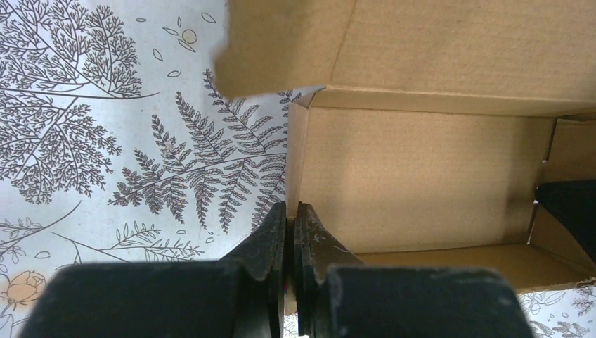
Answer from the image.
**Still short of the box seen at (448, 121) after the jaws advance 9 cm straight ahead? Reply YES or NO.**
NO

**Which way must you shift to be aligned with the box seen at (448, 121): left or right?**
Right, no doubt.

